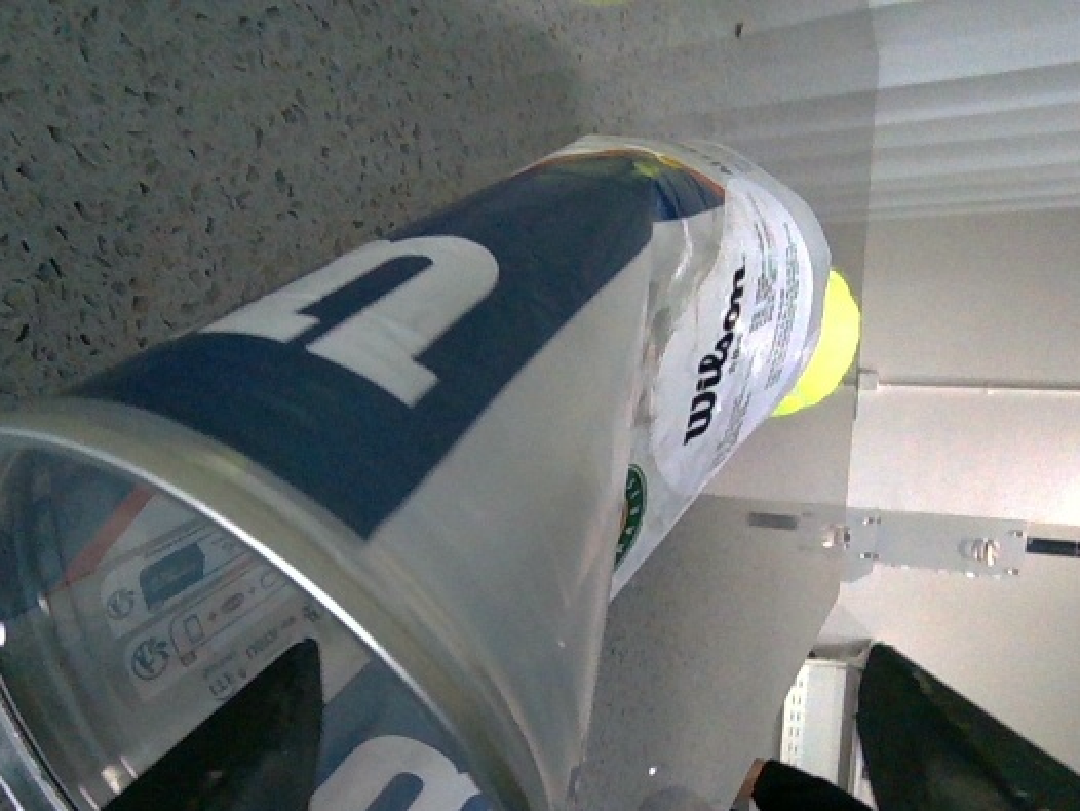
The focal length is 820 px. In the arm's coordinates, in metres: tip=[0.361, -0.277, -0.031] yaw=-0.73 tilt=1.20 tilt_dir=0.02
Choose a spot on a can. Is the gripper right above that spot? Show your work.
Can: at (467, 411)
Spot straight below the gripper: (248, 661)
Gap right in the image: about -0.033 m, after correcting for the viewing angle (in raw pixels, the point is right of the landing spot)
Gap up in the image: about 0.025 m
Image right, in the arm's axes = (cos(yaw), sin(yaw)) = (cos(-0.73), sin(-0.73)) = (0.745, -0.667)
Image up, in the arm's axes = (-sin(yaw), cos(yaw)) = (0.667, 0.745)
Move = gap right * image right + gap up * image up = -0.033 * (0.745, -0.667) + 0.025 * (0.667, 0.745) = (-0.008, 0.041) m
Goal = tip + move = (0.361, -0.277) + (-0.008, 0.041) = (0.353, -0.236) m
Length of the move = sqrt((-0.008)^2 + 0.041^2) = 0.042 m
Lined up (within 0.02 m)? 0.042 >= 0.02, so no
